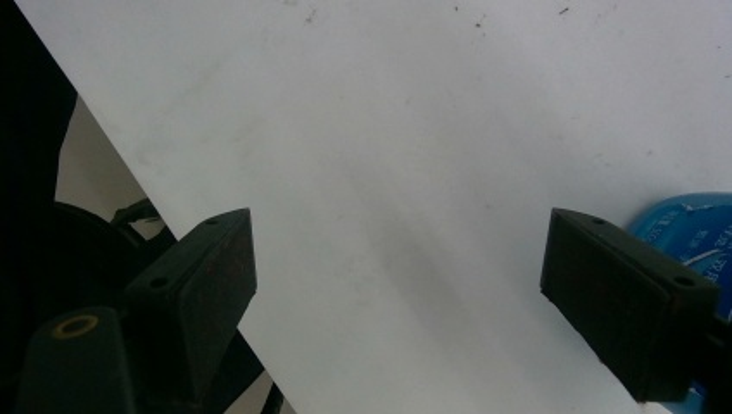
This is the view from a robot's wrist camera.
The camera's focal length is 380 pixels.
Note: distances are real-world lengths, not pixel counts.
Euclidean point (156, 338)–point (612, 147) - 0.201 m
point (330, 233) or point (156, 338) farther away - Point (330, 233)
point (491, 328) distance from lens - 0.188 m
